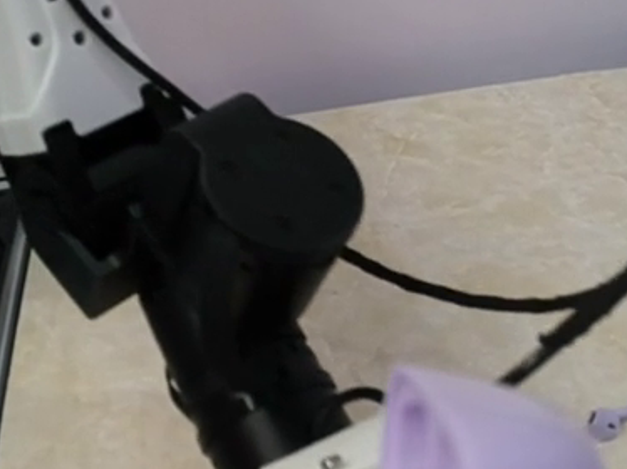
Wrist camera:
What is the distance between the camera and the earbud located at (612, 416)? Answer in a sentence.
The earbud located at (612, 416) appears at a camera distance of 0.422 meters.
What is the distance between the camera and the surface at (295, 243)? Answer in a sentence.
The surface at (295, 243) appears at a camera distance of 0.269 meters.
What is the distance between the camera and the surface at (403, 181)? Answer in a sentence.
The surface at (403, 181) appears at a camera distance of 0.656 meters.
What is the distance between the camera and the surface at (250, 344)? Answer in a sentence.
The surface at (250, 344) appears at a camera distance of 0.314 meters.
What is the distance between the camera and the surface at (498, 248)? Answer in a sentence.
The surface at (498, 248) appears at a camera distance of 0.569 meters.
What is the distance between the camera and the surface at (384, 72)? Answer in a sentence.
The surface at (384, 72) appears at a camera distance of 0.823 meters.
